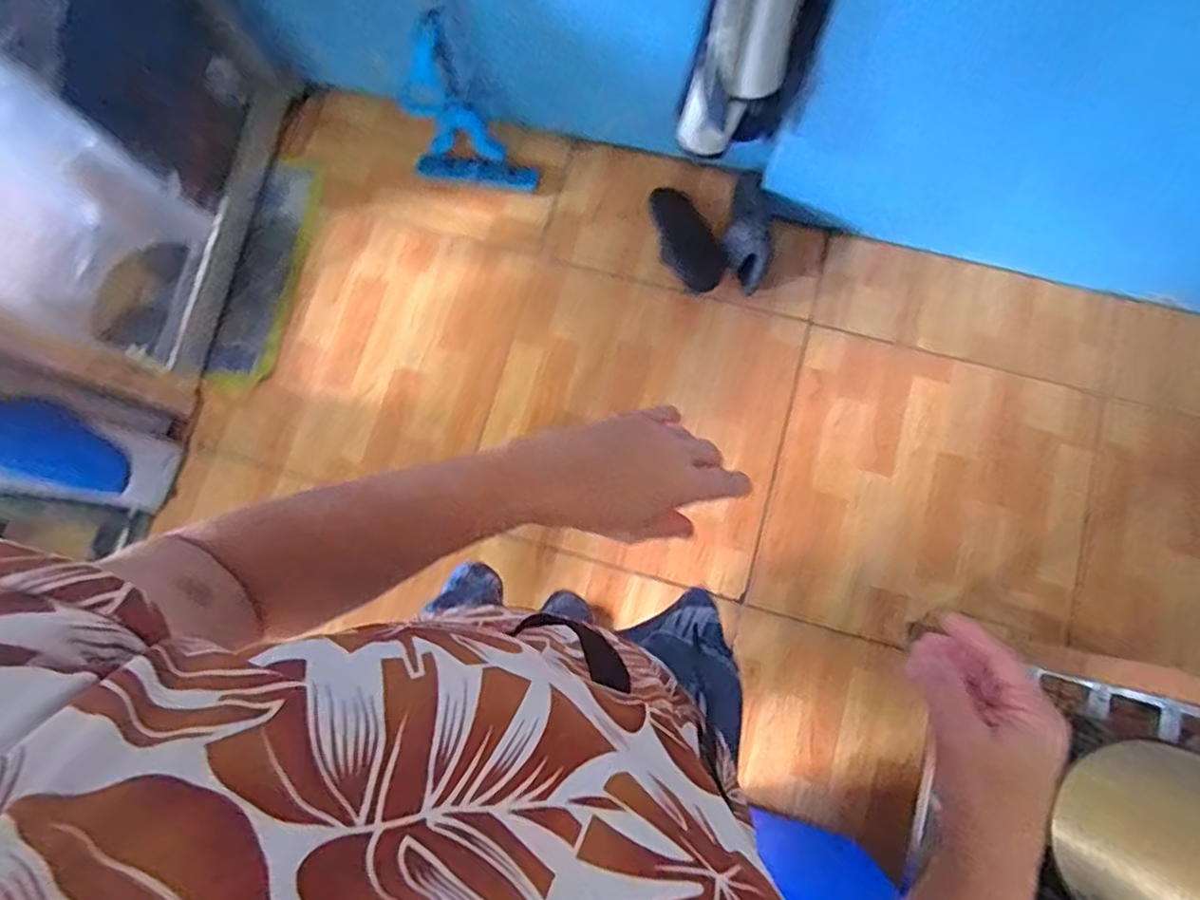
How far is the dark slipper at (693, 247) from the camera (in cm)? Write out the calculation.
Opposite edges: (650, 194), (717, 286)
Real size parallel to the image plane ~ 25.1 cm
Apparent size = sqrt((717 - 650)**2 + (286 - 194)**2) = 114 px
Focal length ~ 650 px
Depth = focal length * real size / apparent size = 650 * 25.1 / 114 = 143.1 cm
